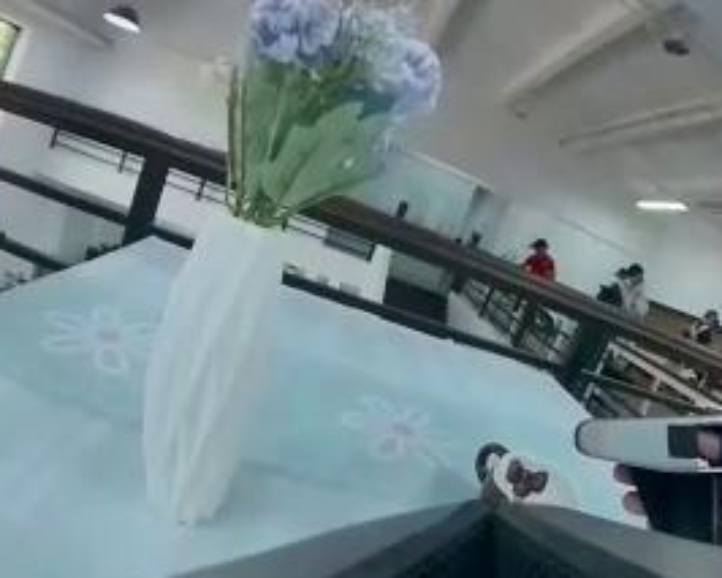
Is point column 381, row 408 more in the foreground than point column 302, row 489?
Options: Yes | No
Answer: No
Can you tell me whether point column 153, row 256 or point column 612, row 446 is closer to the camera?
Options: point column 153, row 256 | point column 612, row 446
Answer: point column 612, row 446
Tell me the distance from the viewpoint to point column 267, row 335.
Options: 105.4cm | 53.2cm | 26.8cm
Answer: 26.8cm
